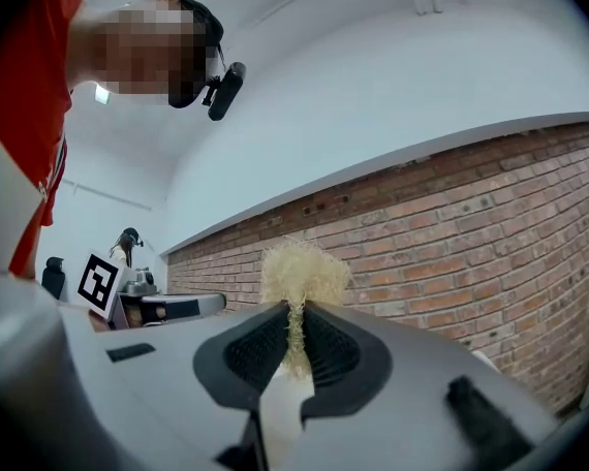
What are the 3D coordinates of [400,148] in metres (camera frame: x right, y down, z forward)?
(0.376, -0.305, 0.438)

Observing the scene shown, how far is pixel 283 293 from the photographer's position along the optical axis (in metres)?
0.107

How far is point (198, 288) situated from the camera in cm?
127.3

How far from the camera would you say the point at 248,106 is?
1157 mm

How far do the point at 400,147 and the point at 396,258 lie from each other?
0.408 meters

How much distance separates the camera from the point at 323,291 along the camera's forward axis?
0.114 meters

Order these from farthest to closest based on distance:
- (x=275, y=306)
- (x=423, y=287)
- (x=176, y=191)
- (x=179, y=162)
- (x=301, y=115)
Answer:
1. (x=179, y=162)
2. (x=176, y=191)
3. (x=301, y=115)
4. (x=423, y=287)
5. (x=275, y=306)

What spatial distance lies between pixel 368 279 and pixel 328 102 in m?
0.886

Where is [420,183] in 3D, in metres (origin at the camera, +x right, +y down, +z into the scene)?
(0.504, -0.203, 0.502)

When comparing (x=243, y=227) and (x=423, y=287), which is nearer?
(x=423, y=287)

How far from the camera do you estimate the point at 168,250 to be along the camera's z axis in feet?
5.376

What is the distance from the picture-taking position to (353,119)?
55.7cm

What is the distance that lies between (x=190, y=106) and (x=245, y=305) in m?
2.522

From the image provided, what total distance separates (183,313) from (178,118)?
109.55 inches

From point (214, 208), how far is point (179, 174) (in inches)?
67.31

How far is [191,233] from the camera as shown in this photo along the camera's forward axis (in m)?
1.210

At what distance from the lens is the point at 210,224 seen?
40.66 inches

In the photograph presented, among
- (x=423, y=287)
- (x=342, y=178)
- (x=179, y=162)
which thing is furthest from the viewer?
(x=179, y=162)

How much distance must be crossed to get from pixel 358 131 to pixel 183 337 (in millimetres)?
744

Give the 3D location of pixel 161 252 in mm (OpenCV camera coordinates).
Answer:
(-1834, 259, 1777)

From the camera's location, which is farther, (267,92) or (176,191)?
(176,191)

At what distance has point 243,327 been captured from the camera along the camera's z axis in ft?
0.222

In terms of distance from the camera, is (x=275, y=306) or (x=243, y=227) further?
(x=243, y=227)
